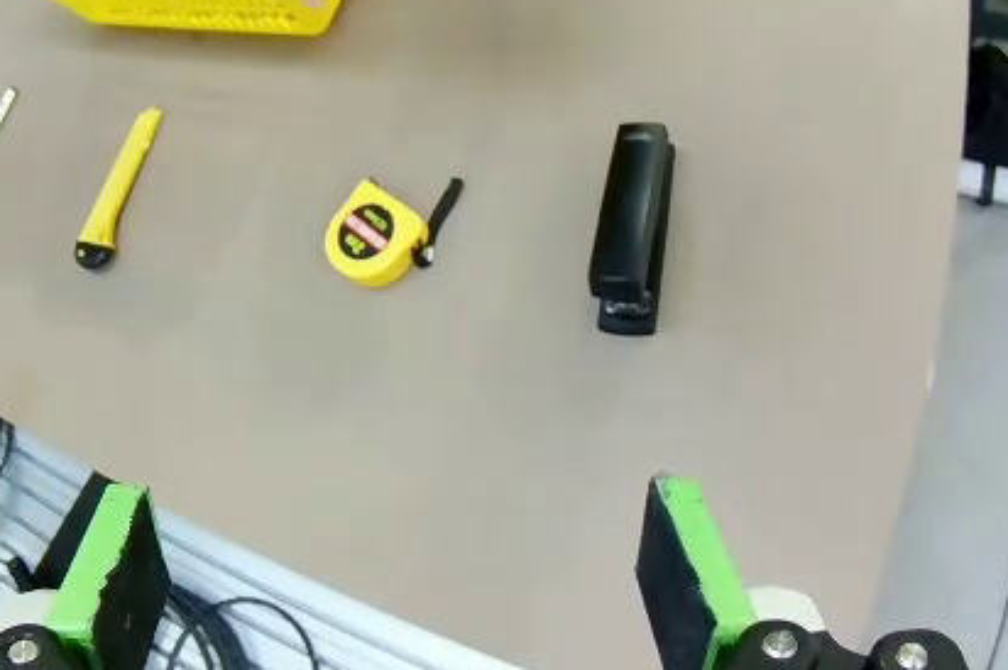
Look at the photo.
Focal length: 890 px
Question: If the image is turned a quarter turn counterclockwise, does the tape measure at (375,238) end up lower or higher than the black stapler at (637,201)?
A. lower B. higher
Answer: A.

Question: If the tape measure at (375,238) stays put and the black stapler at (637,201) is nudged sideways toward it, is the black stapler at (637,201) nudged left or right?
A. right B. left
Answer: B.

